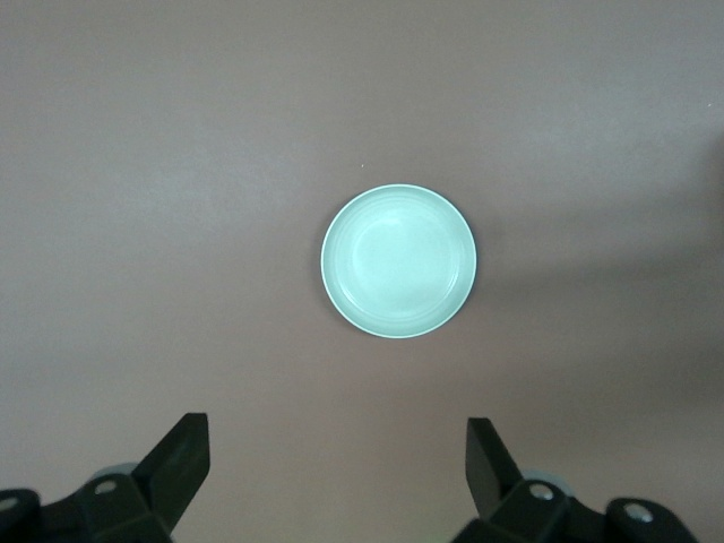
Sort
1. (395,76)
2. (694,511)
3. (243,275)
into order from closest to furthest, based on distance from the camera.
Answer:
(395,76)
(243,275)
(694,511)

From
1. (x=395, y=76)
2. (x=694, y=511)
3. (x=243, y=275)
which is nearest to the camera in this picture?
(x=395, y=76)

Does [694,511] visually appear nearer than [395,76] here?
No

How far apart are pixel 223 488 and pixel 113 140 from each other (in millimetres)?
470

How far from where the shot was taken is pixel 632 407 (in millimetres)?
563

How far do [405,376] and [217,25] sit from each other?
47.9 centimetres

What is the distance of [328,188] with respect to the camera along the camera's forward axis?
533mm

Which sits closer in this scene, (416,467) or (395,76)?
(395,76)

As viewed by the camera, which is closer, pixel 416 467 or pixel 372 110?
pixel 372 110

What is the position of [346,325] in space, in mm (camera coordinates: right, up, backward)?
(-23, -61, -557)

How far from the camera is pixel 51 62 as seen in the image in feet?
1.697

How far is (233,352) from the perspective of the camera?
0.565m

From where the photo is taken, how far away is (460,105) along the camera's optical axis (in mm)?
513

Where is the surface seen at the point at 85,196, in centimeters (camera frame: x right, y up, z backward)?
(-34.6, 10.0, -53.9)

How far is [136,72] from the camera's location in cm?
51.5

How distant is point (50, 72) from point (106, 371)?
1.220 ft

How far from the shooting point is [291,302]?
55.5 centimetres

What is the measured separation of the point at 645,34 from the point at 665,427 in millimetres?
481

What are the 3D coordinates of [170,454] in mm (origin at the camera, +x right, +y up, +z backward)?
(-52, -47, -117)

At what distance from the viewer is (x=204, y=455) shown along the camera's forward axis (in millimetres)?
139

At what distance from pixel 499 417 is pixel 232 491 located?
37.6cm

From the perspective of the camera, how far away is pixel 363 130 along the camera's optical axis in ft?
1.707

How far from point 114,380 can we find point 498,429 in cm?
52.1
